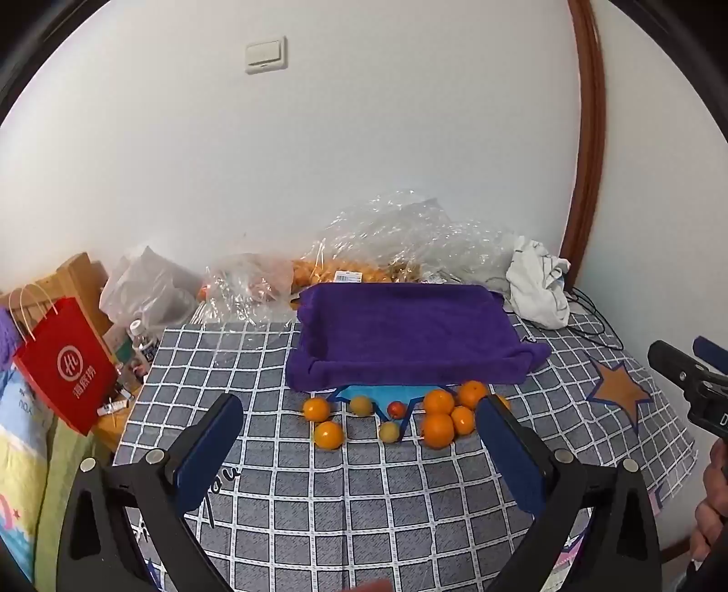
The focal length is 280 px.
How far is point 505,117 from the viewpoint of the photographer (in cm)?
45.9

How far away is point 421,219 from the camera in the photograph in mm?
583

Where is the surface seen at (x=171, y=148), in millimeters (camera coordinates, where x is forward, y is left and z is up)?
(451, 436, 389)

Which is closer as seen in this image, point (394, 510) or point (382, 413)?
point (394, 510)

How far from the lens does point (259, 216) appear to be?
0.58 m

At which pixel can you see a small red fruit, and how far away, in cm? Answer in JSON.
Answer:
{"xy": [397, 410], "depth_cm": 32.8}

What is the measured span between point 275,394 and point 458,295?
37.8 cm

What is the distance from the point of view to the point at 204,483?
0.226 ft

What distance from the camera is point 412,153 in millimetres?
520

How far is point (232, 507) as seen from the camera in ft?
0.75

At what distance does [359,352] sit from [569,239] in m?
0.69

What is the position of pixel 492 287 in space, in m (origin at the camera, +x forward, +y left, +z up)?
(0.577, -0.298, 0.066)

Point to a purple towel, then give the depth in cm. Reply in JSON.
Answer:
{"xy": [404, 334], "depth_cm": 45.7}

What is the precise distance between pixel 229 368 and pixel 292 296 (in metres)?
0.21

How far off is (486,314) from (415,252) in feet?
0.68

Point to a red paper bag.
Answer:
[63,364]

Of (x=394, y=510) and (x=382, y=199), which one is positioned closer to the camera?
(x=394, y=510)

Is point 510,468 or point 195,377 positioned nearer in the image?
point 510,468

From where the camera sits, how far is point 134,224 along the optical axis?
539 millimetres

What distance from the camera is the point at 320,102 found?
44.4 cm

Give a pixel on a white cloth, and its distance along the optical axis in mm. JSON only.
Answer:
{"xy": [538, 284], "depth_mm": 462}
